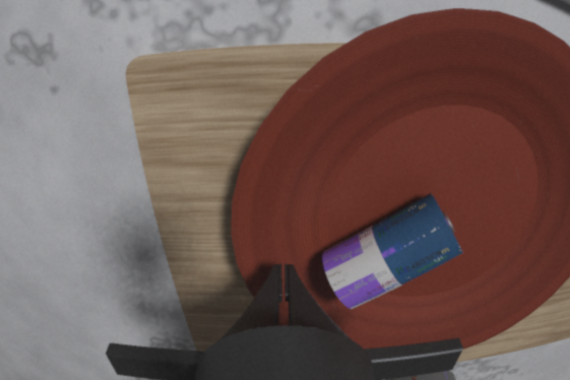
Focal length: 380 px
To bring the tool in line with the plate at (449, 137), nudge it right.
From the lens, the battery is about 162 millimetres away.
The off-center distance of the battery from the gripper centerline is 48 millimetres right.
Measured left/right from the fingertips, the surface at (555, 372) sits 281 millimetres right.
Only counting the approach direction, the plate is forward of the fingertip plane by 27 millimetres.
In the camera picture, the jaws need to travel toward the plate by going up.
